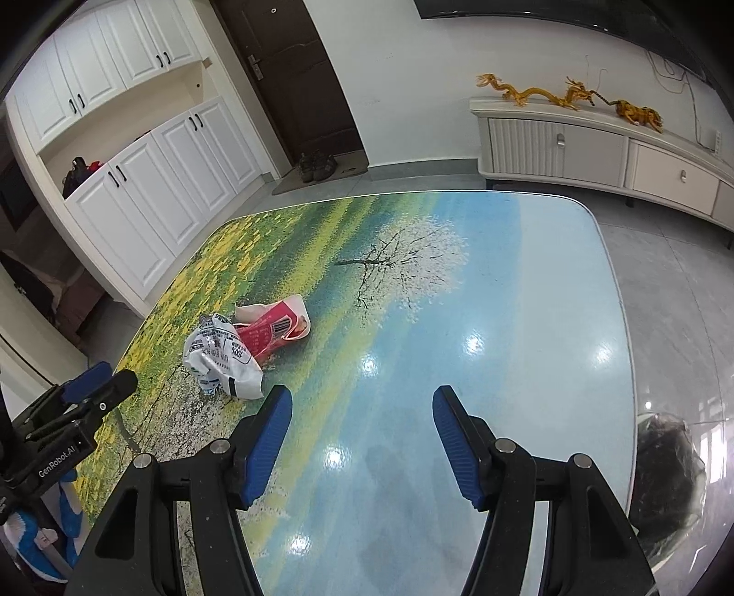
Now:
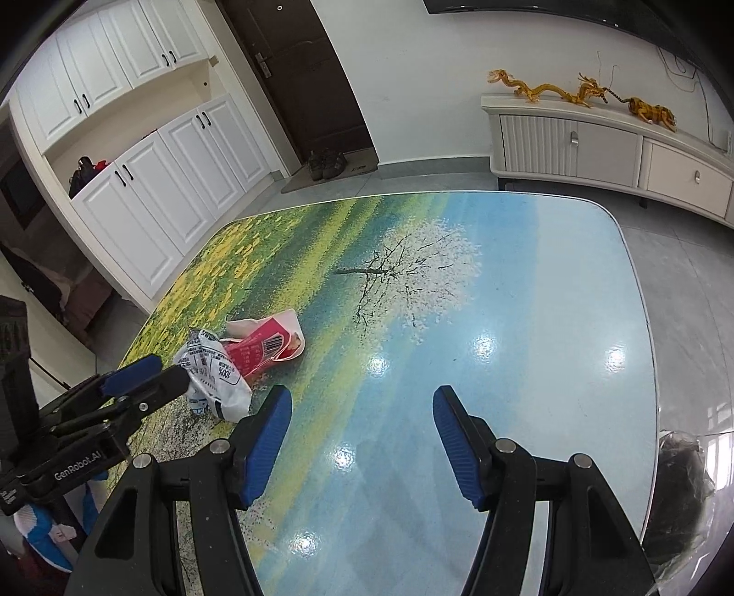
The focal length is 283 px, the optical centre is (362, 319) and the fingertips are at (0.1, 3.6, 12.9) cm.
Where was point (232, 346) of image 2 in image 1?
[242, 329]
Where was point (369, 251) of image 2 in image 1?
[367, 245]
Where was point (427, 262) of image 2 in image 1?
[420, 253]
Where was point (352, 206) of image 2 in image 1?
[348, 205]
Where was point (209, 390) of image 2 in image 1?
[222, 369]
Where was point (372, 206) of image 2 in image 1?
[368, 205]
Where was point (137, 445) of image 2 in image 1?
[143, 433]
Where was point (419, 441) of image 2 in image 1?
[415, 425]
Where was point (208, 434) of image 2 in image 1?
[217, 414]
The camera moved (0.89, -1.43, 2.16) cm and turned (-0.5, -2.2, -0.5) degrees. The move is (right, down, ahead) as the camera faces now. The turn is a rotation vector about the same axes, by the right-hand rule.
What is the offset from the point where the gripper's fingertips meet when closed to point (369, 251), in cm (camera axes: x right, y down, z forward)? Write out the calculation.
Match in image 1: (367, 245)
Lens distortion: too large to triangulate
Depth by eye: about 24.8 cm
Right of the camera: about 0.7 cm
Down from the camera: about -6.1 cm
Offset = (right, down, depth) - fingertips = (0.7, -6.1, 24.8) - (0.1, 3.6, 12.9) = (0.6, -9.7, 11.9) cm
Between the fingers? no
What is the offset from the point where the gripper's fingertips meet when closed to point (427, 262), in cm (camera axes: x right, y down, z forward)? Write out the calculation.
Match in image 1: (420, 253)
Lens distortion: small
Without the rotation = (420, 253) rotated by (0.5, 2.2, 0.5) degrees = (432, 250)
Shift in y = 250 - 262 = -12 px
Pixels from centre = 250 - 319 = -69 px
Depth = (focal length * move down - pixels from centre * move ahead) / shift = (283 * (-1.43) - (-69) * 2.16) / (-12) = (-404.69 - (-149.04)) / (-12) = -255.65 / (-12) = 21.3 cm
Right of the camera: about 5.1 cm
Down from the camera: about -4.4 cm
Offset = (right, down, depth) - fingertips = (5.1, -4.4, 21.3) - (0.1, 3.6, 12.9) = (5.0, -8.0, 8.4) cm
Between the fingers? no
